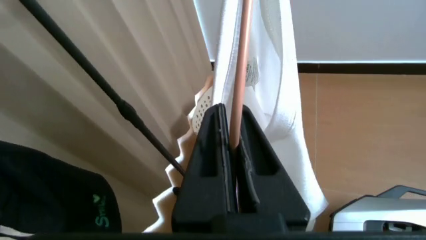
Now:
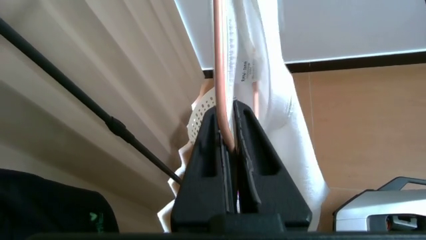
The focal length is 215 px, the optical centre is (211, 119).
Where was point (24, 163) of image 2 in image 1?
[25, 137]
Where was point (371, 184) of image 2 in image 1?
[369, 190]
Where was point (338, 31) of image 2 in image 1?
[351, 34]
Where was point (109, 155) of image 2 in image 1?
[110, 137]
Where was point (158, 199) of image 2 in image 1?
[155, 186]
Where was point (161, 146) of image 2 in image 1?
[162, 134]
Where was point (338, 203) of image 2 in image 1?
[336, 205]
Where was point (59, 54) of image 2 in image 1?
[69, 28]
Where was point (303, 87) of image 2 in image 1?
[309, 88]
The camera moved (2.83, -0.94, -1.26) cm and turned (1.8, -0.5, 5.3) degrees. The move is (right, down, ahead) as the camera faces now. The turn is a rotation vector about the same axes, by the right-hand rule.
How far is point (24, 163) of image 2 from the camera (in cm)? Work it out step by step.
Same point in image 1: (25, 137)
Lens distortion: small
With the camera's turn undone = (25, 137) rotated by (-1.8, 0.5, -5.3) degrees = (30, 161)
Shift in x = 30 − 24 = 6 px, too small to triangulate
Estimated depth ≈ 58.6 cm
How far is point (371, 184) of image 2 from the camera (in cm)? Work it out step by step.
Same point in image 1: (369, 190)
Lens distortion: small
With the camera's turn undone = (369, 190) rotated by (-1.8, 0.5, -5.3) degrees = (380, 183)
Shift in x = 380 − 371 = 9 px, too small to triangulate
Estimated depth ≈ 103.2 cm
